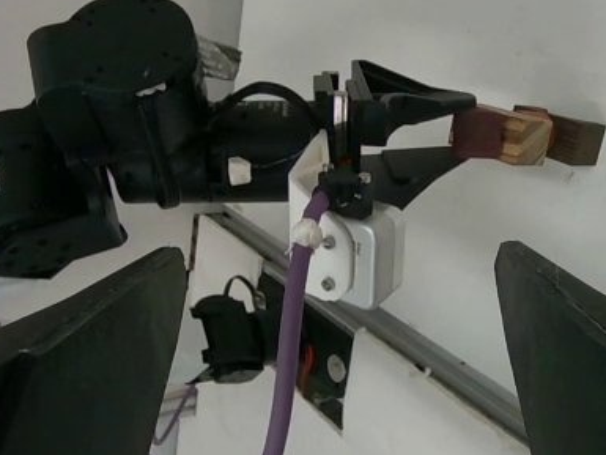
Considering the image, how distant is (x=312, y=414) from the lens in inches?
29.09

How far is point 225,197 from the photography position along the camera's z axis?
1.078 ft

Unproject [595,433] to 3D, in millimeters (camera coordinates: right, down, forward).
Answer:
(41, 29, 86)

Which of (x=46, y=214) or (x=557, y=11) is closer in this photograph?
(x=46, y=214)

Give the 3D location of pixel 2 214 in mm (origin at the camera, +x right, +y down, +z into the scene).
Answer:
(-136, -6, 296)

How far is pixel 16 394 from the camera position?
83 millimetres

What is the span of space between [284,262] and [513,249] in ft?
2.126

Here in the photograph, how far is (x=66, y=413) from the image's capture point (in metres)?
0.096

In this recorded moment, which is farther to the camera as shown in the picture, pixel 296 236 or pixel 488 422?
pixel 488 422

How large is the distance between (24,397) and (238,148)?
0.773 feet

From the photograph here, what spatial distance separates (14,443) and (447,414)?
51.0 centimetres

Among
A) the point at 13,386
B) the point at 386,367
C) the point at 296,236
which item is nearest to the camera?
the point at 13,386

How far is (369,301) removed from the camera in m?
0.260

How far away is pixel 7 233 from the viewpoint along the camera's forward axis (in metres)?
0.303

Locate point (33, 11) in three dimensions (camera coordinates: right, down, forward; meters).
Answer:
(-0.327, -0.264, 0.767)

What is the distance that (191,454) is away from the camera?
105.9cm

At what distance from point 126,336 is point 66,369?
2.2 cm

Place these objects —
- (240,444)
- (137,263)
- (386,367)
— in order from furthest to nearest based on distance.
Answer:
(240,444) > (386,367) > (137,263)

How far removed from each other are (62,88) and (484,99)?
335 mm

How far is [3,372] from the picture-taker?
0.083 m

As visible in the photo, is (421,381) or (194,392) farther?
(194,392)

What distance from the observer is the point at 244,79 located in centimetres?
82.8

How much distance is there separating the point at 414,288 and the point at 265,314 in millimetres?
210
